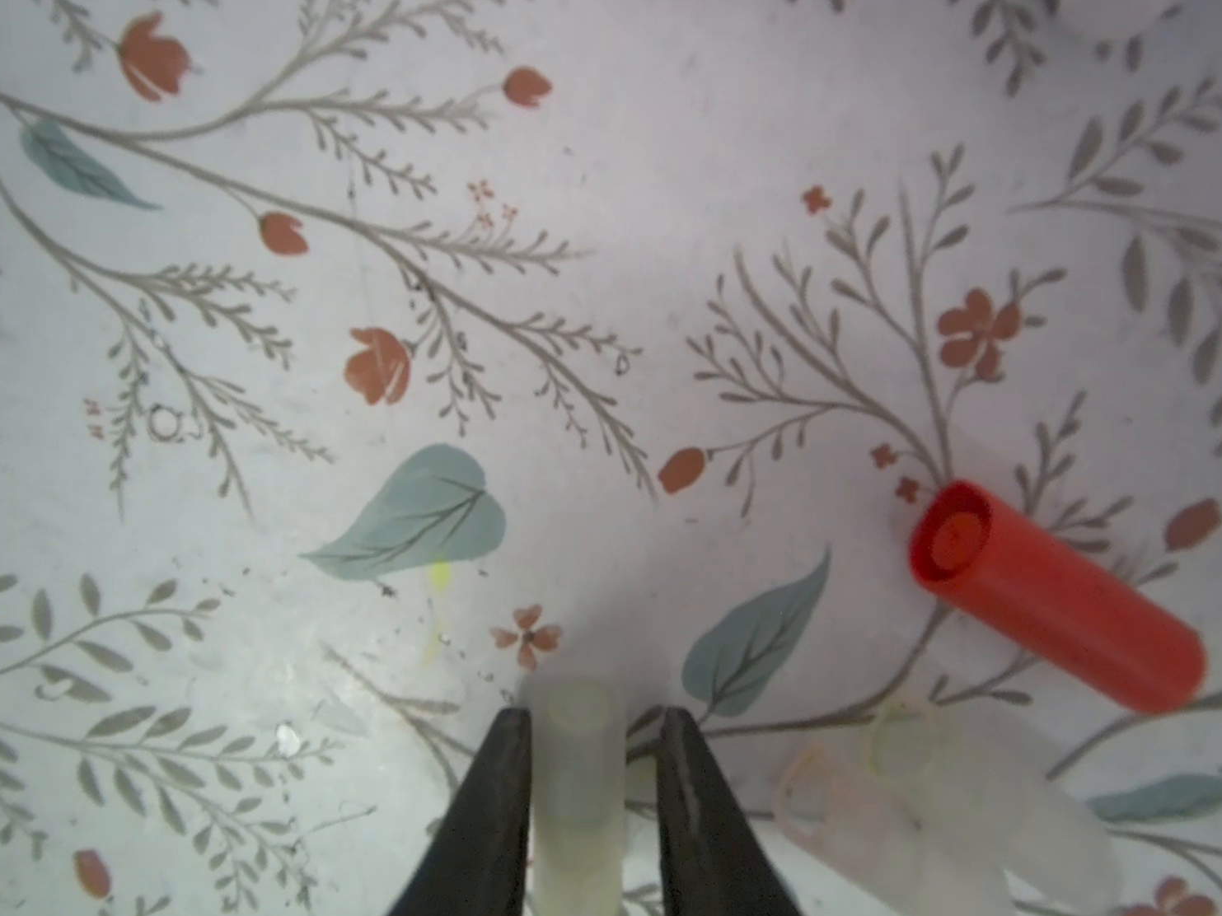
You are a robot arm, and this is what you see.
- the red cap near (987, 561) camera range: 7.8 centimetres
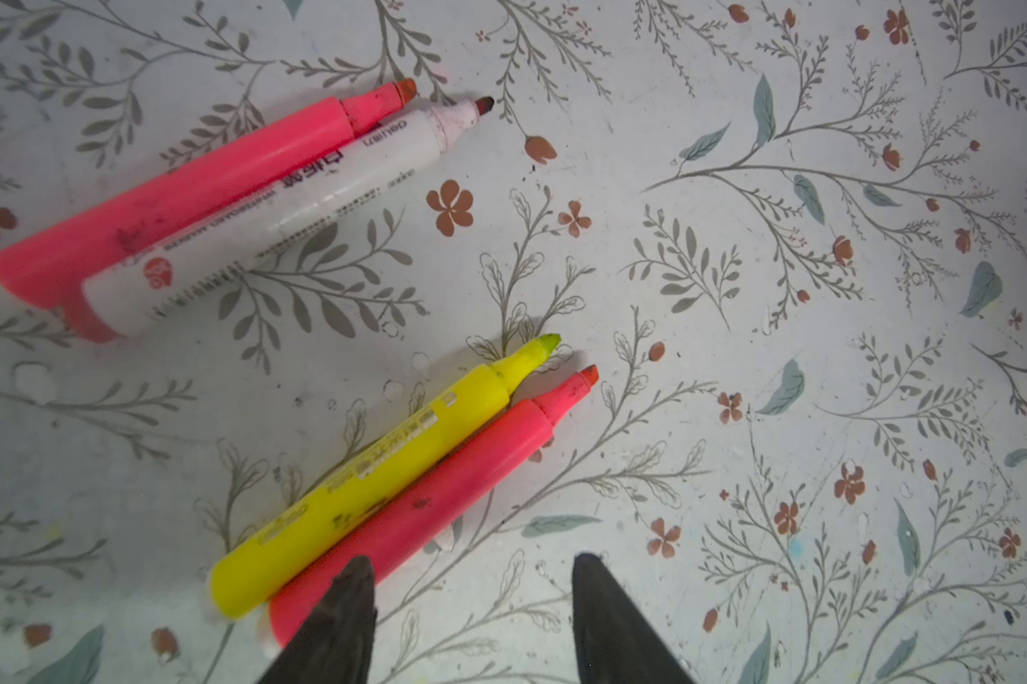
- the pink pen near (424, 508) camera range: 12.0 centimetres
